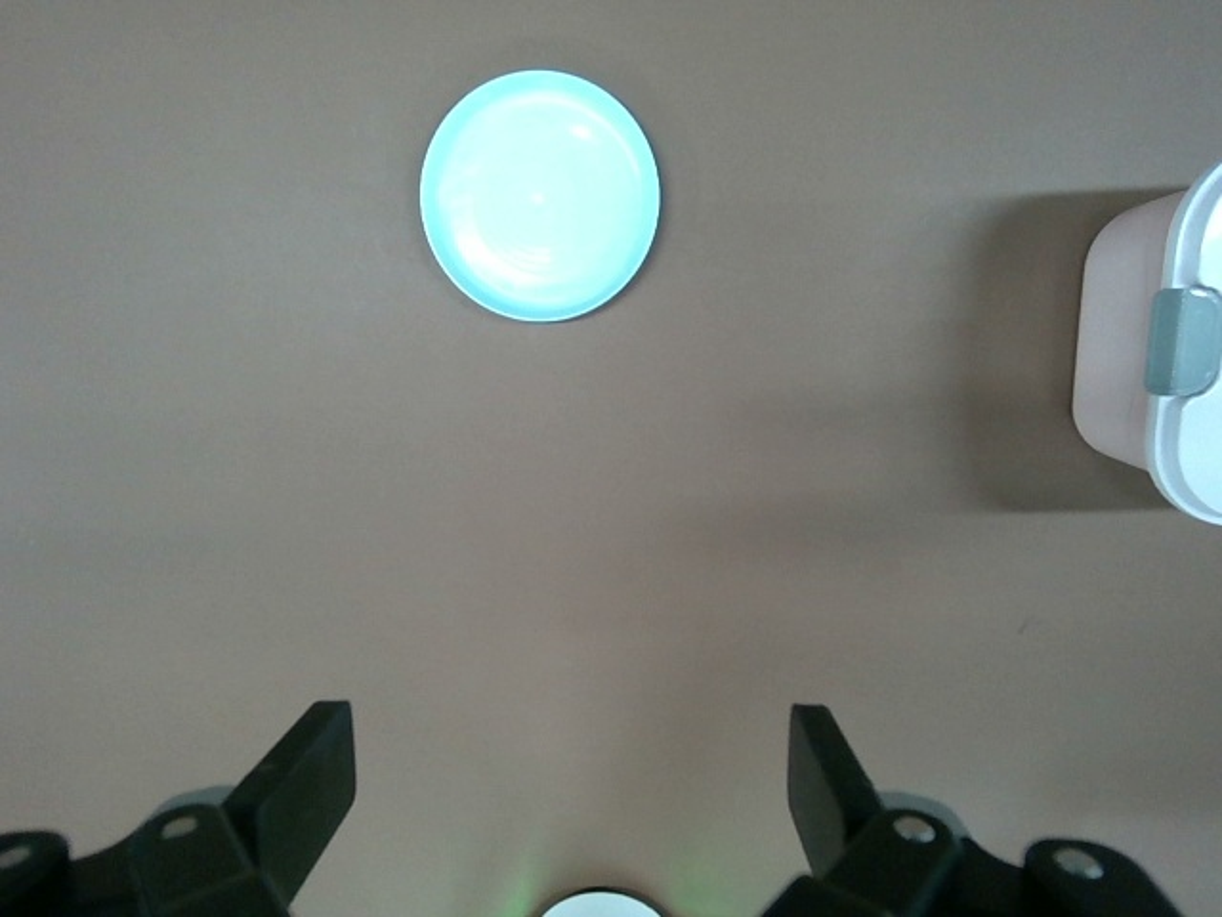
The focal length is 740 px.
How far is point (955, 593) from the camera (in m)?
0.643
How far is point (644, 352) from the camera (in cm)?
60.9
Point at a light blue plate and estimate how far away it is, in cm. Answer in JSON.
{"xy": [541, 191], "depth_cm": 57.9}
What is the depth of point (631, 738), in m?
0.676
